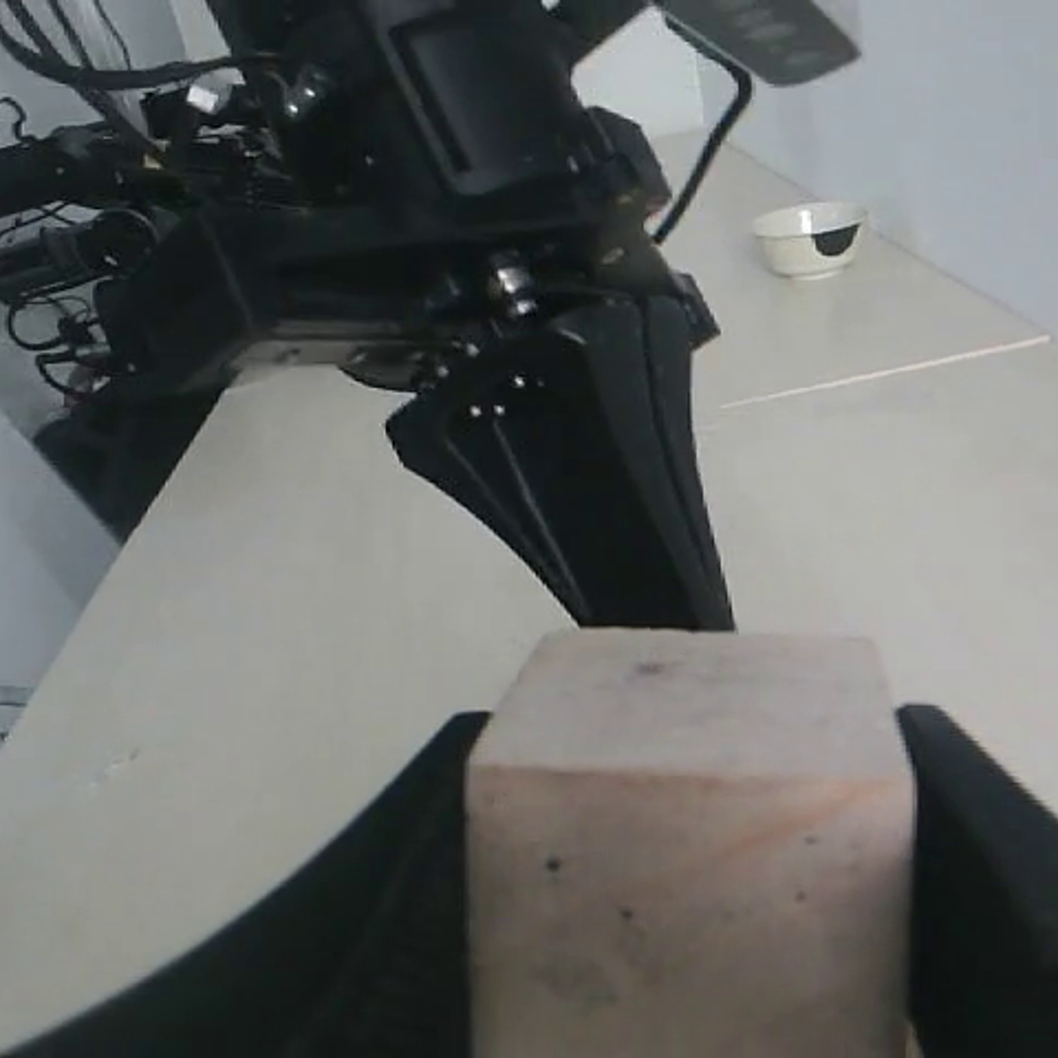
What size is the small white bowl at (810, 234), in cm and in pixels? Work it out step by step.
Real size ~ 9.8 cm
Opposite edges: (761, 247), (857, 235)
Apparent size = sqrt((857 - 761)**2 + (247 - 235)**2) = 97 px
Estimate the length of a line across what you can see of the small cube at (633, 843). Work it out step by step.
Real size ~ 3.7 cm
Opposite edges: (468, 843), (911, 843)
Apparent size = 911 - 468 = 443 px
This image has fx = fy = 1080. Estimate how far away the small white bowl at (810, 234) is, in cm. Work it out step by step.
Distance = focal length * real size / apparent size = 1080 * 9.8 / 97 = 109.1 cm
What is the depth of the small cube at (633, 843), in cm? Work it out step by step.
Distance = focal length * real size / apparent size = 1080 * 3.7 / 443 = 9.0 cm
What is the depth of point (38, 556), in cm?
128.1
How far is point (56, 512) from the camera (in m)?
1.289
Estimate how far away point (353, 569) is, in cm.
68.4
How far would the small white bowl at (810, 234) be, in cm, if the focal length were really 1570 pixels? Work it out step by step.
Distance = focal length * real size / apparent size = 1570 * 9.8 / 97 = 158.6 cm
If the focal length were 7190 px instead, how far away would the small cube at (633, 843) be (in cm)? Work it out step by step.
Distance = focal length * real size / apparent size = 7190 * 3.7 / 443 = 60.1 cm
